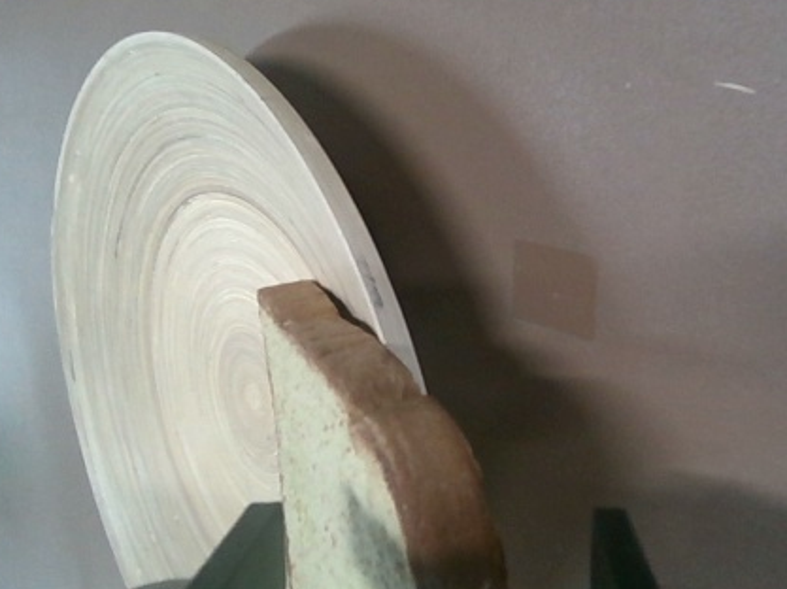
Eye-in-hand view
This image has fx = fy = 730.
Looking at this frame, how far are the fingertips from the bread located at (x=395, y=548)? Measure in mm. I'd put it at 23 millimetres.
